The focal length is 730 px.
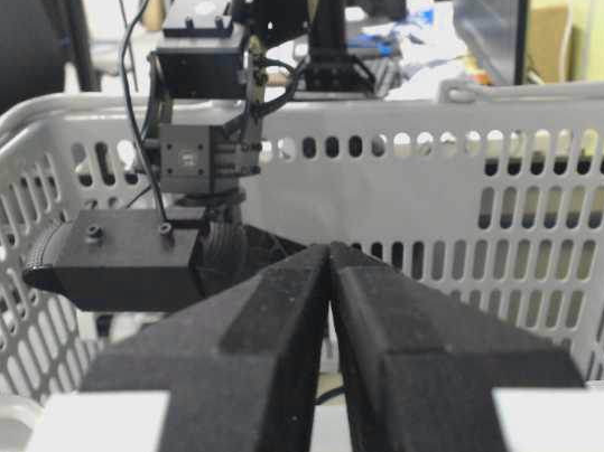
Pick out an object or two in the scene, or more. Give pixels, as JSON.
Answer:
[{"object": "basket", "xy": [411, 181]}]

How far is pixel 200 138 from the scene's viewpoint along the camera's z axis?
362 mm

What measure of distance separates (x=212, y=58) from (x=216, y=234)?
9.4 cm

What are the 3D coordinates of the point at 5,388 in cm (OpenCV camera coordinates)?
(-16.4, 9.0, 40.5)

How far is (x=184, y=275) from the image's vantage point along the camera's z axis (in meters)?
0.34

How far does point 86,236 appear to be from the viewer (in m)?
0.35

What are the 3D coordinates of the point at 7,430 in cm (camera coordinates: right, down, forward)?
(-9.0, 6.2, 22.2)

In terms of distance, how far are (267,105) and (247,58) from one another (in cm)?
2.9

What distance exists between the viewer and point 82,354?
48.8cm

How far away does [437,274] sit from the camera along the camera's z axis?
51.1 cm

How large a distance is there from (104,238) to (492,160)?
0.817 ft

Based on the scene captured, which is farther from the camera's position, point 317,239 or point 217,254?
point 317,239

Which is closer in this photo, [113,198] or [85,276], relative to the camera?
[85,276]

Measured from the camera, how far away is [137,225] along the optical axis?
0.36 meters

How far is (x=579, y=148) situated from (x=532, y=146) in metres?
0.03

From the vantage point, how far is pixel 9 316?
416 millimetres

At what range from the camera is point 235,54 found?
1.244 feet
